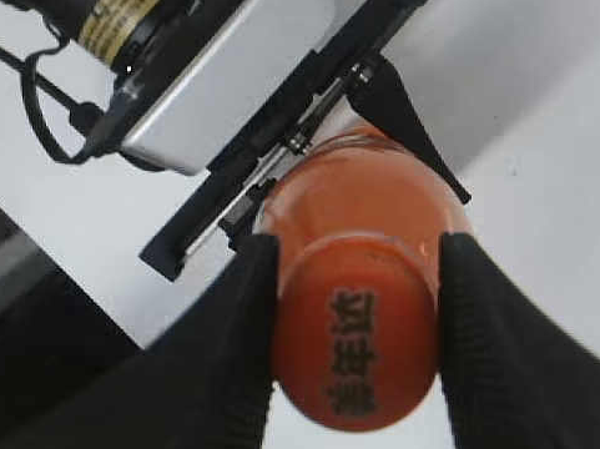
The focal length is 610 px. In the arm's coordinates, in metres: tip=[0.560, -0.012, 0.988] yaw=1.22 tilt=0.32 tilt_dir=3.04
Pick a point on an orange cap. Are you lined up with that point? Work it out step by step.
Orange cap: pixel (354, 341)
Spot straight below the gripper: (361, 282)
Offset right in the image: about 0.000 m
Offset up in the image: about -0.004 m
Image right, in the arm's axes = (cos(yaw), sin(yaw)) = (cos(1.22), sin(1.22)) = (0.344, 0.939)
Image up, in the arm's axes = (-sin(yaw), cos(yaw)) = (-0.939, 0.344)
Move = offset right * image right + offset up * image up = 0.000 * (0.344, 0.939) + (-0.004) * (-0.939, 0.344) = (0.004, -0.001) m
New position = tip + move = (0.560, -0.012) + (0.004, -0.001) = (0.564, -0.013) m
Distance to move = sqrt(0.004^2 + (-0.001)^2) = 0.004 m
Lined up (within 0.02 m)? 0.004 < 0.02, so yes
